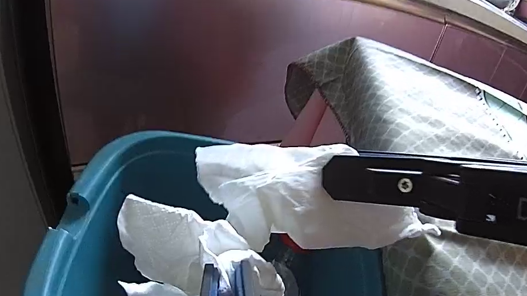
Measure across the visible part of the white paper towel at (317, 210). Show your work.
Physical size ≈ 4.6 cm
Opposite edges: (316, 147), (318, 249)
Size in pixels = √((318 − 316)² + (249 − 147)²) = 102 px
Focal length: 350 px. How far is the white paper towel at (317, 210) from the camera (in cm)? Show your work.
Distance = focal length × physical size / size in pixels = 350 × 4.6 / 102 = 15.8 cm
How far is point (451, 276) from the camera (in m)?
0.139
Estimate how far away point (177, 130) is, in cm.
56.3
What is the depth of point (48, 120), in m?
0.487
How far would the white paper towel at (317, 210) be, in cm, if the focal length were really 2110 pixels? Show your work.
Distance = focal length × physical size / size in pixels = 2110 × 4.6 / 102 = 95.2 cm
